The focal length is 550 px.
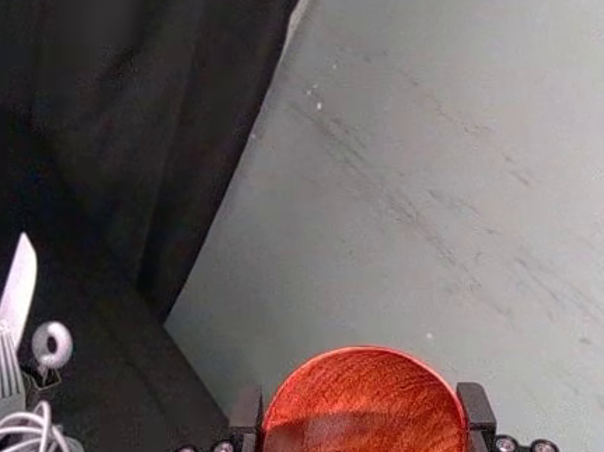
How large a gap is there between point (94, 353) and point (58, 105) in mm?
414

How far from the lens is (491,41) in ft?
1.97

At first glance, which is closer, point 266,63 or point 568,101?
point 568,101

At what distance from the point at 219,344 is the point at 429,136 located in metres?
0.56

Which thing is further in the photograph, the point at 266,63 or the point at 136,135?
the point at 136,135

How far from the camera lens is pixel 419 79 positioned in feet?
2.18

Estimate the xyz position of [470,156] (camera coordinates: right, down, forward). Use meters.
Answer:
(0.197, -0.082, 0.636)

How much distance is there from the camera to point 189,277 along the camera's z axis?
1022 mm

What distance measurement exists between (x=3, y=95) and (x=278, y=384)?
1.936 feet

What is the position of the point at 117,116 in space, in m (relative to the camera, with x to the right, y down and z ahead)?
(-0.271, -0.161, 0.813)

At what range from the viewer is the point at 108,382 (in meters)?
0.51

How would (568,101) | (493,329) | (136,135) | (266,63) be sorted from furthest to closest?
1. (136,135)
2. (266,63)
3. (493,329)
4. (568,101)

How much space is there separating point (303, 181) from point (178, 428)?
417 mm

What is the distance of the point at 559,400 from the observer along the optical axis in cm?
60.8

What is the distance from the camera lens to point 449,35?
2.072 ft

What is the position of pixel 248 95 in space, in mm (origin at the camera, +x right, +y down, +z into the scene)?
(-76, -189, 793)

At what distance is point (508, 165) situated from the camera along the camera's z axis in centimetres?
60.8

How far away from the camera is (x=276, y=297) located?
34.89 inches

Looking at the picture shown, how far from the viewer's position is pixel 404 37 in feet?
2.20

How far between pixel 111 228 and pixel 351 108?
45.5cm

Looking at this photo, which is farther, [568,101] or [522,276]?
[522,276]

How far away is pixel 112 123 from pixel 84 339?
0.40 m

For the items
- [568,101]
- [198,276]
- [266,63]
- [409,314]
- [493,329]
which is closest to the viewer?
[568,101]
